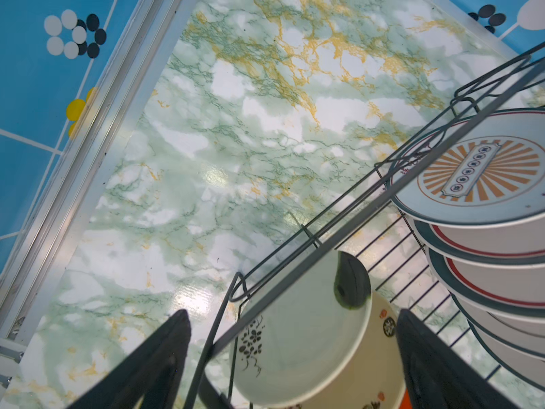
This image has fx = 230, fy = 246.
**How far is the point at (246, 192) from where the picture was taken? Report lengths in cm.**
29.2 cm.

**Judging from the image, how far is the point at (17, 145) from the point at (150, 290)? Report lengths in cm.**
Roughly 20.1 cm in a straight line.

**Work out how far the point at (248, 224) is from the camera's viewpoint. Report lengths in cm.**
That's 29.6 cm.

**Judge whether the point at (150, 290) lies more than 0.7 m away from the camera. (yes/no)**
no

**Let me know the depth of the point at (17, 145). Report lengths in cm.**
Approximately 25.8 cm.

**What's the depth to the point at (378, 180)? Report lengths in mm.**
It's roughly 296 mm from the lens.

